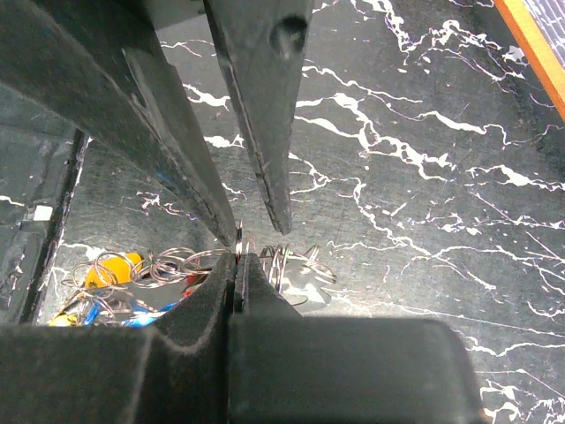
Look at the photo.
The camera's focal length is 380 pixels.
How far into the scene is the spot at (x=452, y=94), counting from the camera? Report lengths in centimetres. Answer in a sentence. Answer: Its depth is about 34.4 centimetres.
is the camera less than 16 centimetres away from the spot at (x=459, y=202)
Yes or no? Answer: no
The spot at (x=397, y=115) is how far from the camera? Report lengths in centimetres. Tell me briefly. Answer: 32.6 centimetres or so.
Distance from camera: which is greater, the spot at (x=60, y=160) or the spot at (x=455, y=66)? Answer in a sentence. Answer: It's the spot at (x=455, y=66).
The spot at (x=297, y=196) and the spot at (x=459, y=202): distance? Report lengths in centimetres. Answer in a sentence. Answer: I'd say 13.8 centimetres.
How much is the distance from the spot at (x=60, y=160) to the spot at (x=183, y=223)? Report lengths in centimetres. Answer in a sentence. Answer: I get 9.6 centimetres.
distance from camera to the spot at (x=183, y=223)? Report lengths in centimetres. Answer in a sentence. Answer: The camera is 26.5 centimetres from the spot at (x=183, y=223).
